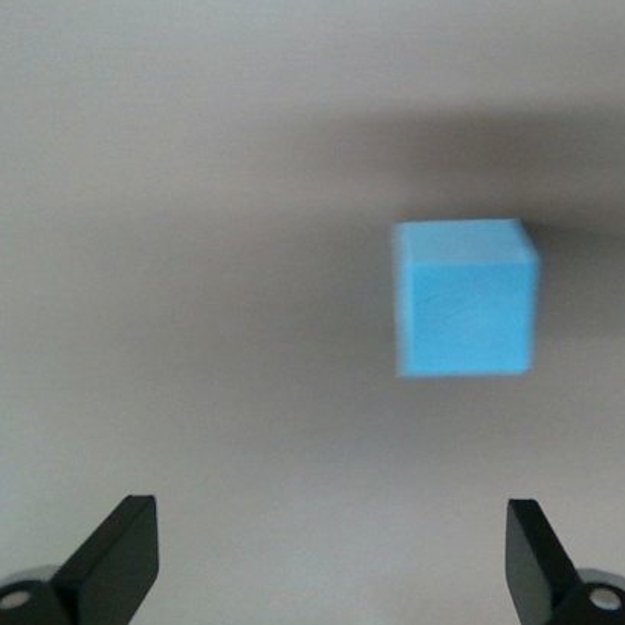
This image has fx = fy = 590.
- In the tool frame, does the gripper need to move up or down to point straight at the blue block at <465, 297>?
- Up.
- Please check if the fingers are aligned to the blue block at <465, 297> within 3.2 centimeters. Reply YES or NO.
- NO
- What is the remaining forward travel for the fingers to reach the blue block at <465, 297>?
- Approximately 8.0 centimeters.
